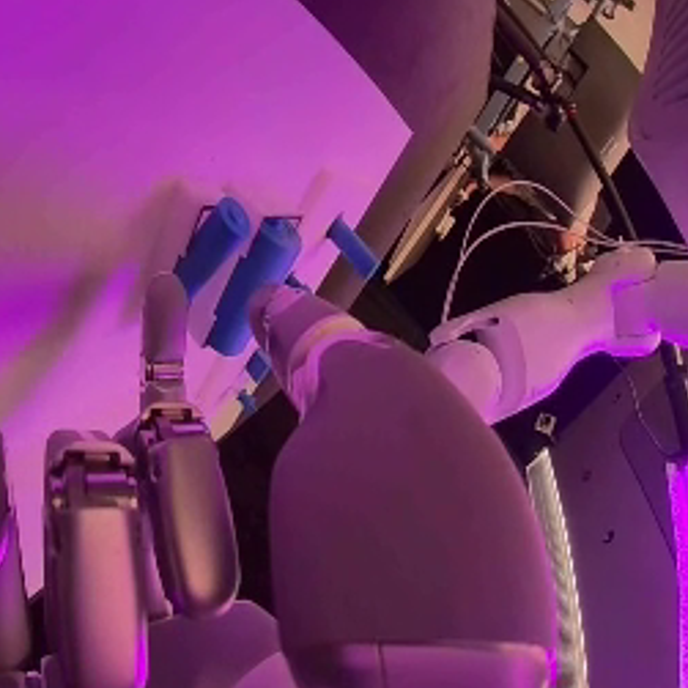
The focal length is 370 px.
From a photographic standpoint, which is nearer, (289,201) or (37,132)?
(37,132)

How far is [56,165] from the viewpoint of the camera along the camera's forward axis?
0.07 meters

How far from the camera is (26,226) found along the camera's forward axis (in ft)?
0.22

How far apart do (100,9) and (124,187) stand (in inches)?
1.82

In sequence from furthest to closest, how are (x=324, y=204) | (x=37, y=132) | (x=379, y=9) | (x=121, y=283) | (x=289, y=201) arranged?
(x=324, y=204), (x=289, y=201), (x=379, y=9), (x=121, y=283), (x=37, y=132)

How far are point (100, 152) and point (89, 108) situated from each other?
0.01 metres

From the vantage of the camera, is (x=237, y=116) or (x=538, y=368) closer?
(x=237, y=116)

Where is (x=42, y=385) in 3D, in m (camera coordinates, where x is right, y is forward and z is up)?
(-0.110, 0.104, -0.010)

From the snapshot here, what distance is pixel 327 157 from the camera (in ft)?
0.68

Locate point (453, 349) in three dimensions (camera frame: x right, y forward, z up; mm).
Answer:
(125, 422, -3)

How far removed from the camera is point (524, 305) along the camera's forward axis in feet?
1.48

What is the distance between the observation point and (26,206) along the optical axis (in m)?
0.07

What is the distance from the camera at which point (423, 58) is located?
0.25 meters

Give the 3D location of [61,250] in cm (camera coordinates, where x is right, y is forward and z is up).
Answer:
(-8.0, 8.4, 2.4)

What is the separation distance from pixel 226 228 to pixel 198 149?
0.081 feet

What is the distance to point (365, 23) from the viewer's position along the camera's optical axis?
0.520 ft

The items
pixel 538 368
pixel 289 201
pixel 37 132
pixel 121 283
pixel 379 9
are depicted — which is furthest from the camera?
pixel 538 368

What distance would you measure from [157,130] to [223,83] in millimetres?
27

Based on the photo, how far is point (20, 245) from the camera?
6.9cm

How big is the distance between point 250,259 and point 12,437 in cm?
11.8

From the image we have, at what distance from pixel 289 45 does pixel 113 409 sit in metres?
0.16

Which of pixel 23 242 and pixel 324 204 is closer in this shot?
pixel 23 242

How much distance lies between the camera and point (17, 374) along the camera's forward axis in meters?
0.09
